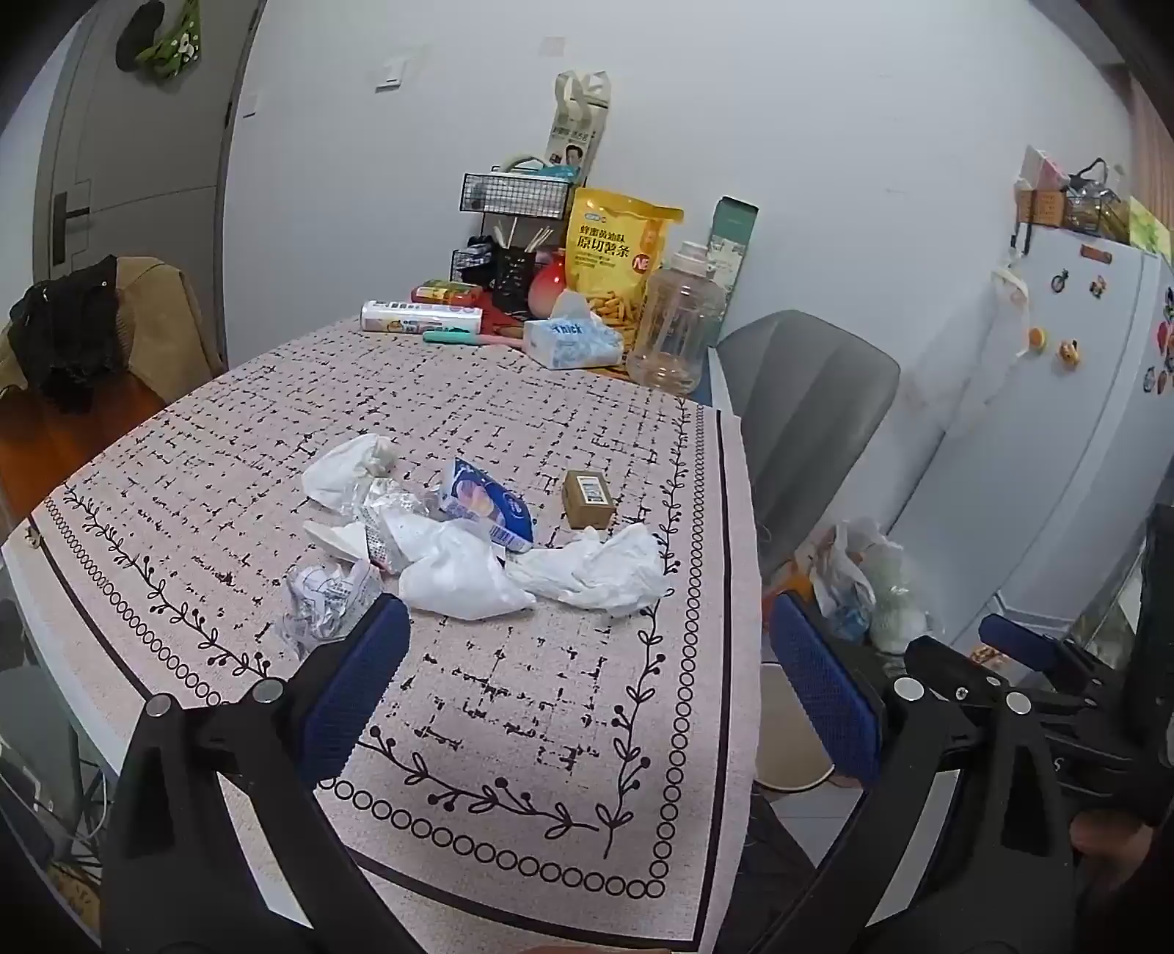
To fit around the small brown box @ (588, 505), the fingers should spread 4.2cm.
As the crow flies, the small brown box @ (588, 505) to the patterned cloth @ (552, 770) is 20.5cm.
